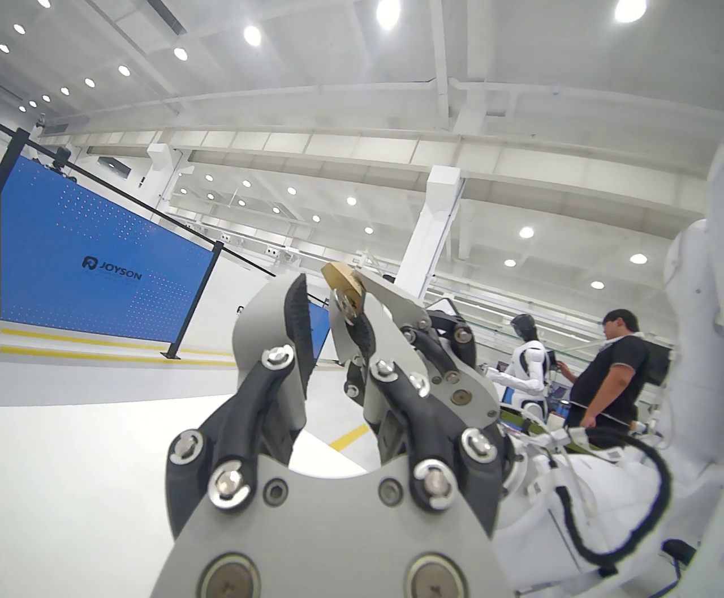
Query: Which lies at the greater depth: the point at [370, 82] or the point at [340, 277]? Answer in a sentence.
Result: That would be the point at [370, 82].
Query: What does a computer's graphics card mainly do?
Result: It mainly processes and produces the images that are shown on the screen.
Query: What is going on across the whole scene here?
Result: The view looks along a grey and black mechanical gripper, with another gripper and a small gold-coloured object just beyond its fingers. Around it is a large white hall with many round ceiling lights and blue JOYSON panels on the left. On the right, a person in a dark shirt stands near a white humanoid robot, and white robot parts with black cabling are close by.
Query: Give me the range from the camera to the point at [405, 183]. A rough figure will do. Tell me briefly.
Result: Depth: 5.2 m.
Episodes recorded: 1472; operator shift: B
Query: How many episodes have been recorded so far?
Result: 1472 episodes have been recorded so far.
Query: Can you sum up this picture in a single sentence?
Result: A grey and black robot gripper is seen up close in a bright white hall, with a small gold-coloured object near its fingertips and a person and a humanoid robot in the background.
